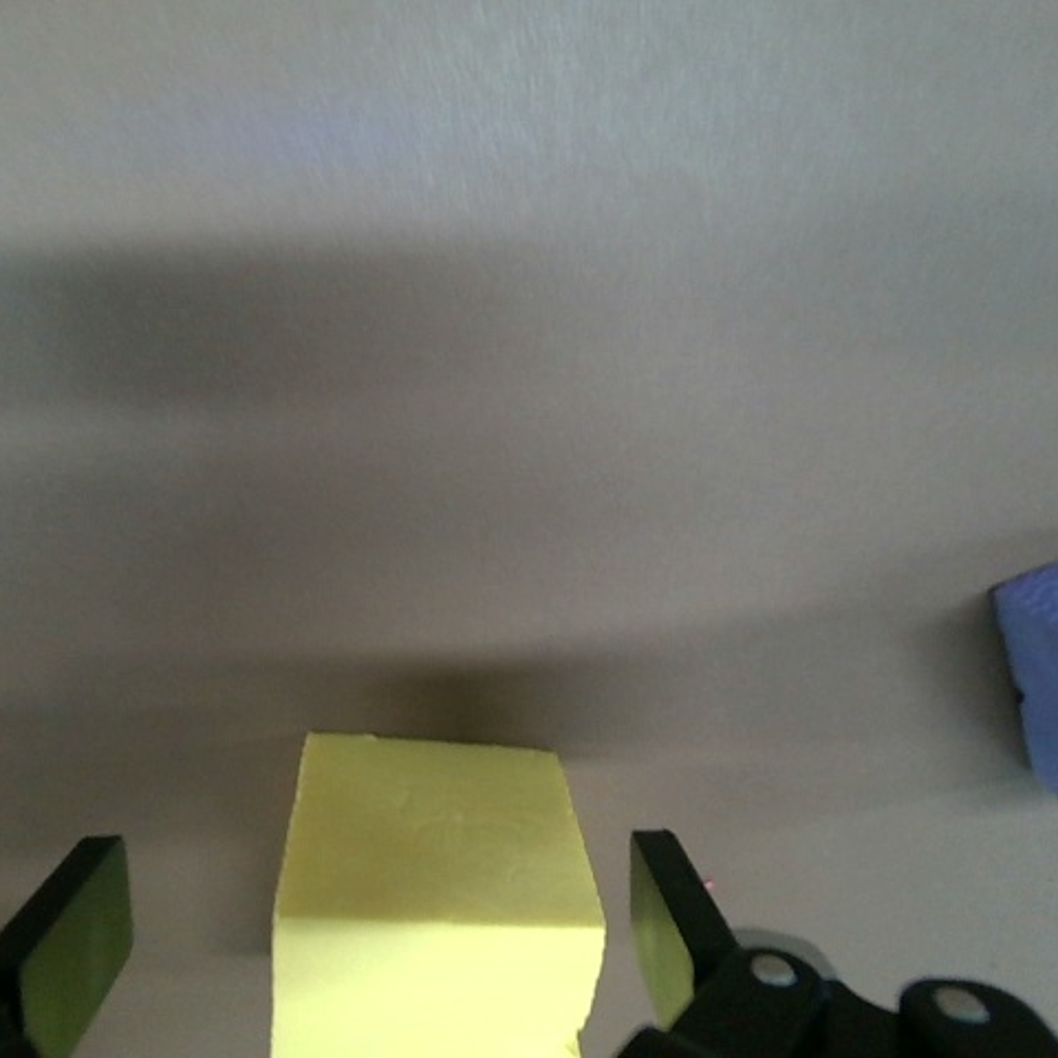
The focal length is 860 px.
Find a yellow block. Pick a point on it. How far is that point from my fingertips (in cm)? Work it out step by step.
Where the fingertips would meet: pixel (380, 843), depth ~ 16.4 cm
Yellow block: pixel (439, 915), depth ~ 15.8 cm
Ahead = object depth - fingertip depth = 15.8 - 16.4 = -0.6 cm
Right of the fingertips ~ 1.1 cm
Down from the fingertips ~ 1.1 cm
Straight-line distance = sqrt(ahead**2 + right**2 + down**2) = sqrt((-0.6)**2 + 1.1**2 + 1.1**2) = 1.7 cm
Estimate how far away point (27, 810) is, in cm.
21.2
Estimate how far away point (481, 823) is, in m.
0.182
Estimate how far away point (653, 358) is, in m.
0.177
